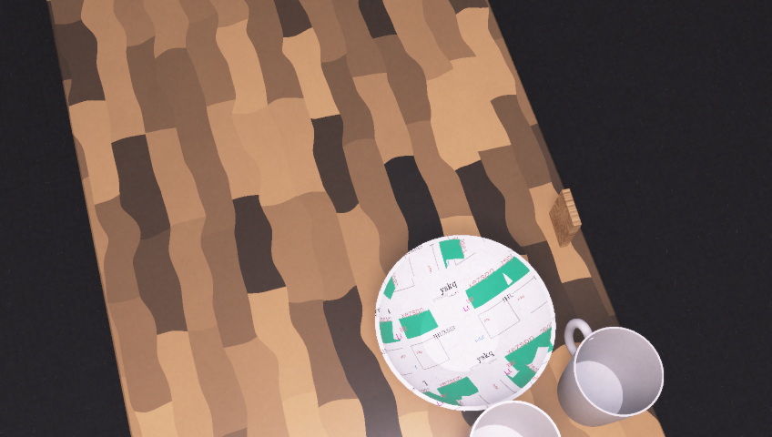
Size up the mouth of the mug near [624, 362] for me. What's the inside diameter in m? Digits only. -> 0.087
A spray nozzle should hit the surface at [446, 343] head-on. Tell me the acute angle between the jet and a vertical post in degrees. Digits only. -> 0
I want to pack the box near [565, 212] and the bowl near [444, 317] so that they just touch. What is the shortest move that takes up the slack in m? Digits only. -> 0.066
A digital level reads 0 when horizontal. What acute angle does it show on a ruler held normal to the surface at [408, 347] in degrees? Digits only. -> 47
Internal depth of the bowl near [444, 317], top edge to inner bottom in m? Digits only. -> 0.054
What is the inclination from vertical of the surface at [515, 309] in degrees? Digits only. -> 46
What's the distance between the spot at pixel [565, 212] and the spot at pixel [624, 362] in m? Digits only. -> 0.177
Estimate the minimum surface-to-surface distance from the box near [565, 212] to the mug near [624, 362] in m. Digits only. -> 0.108
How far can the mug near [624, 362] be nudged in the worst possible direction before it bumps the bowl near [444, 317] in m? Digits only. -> 0.012
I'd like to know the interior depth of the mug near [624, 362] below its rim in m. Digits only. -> 0.109
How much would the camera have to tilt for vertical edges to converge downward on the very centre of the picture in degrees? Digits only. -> 22
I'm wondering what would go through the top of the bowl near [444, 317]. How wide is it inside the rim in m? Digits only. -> 0.186
